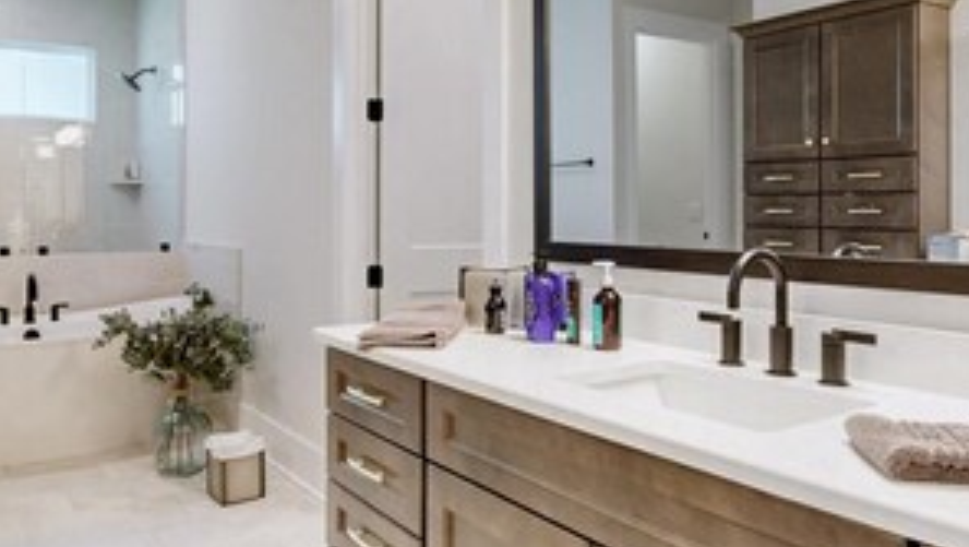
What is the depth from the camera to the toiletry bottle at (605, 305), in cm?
182.8
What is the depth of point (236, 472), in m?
3.330
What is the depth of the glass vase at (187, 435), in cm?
368.2
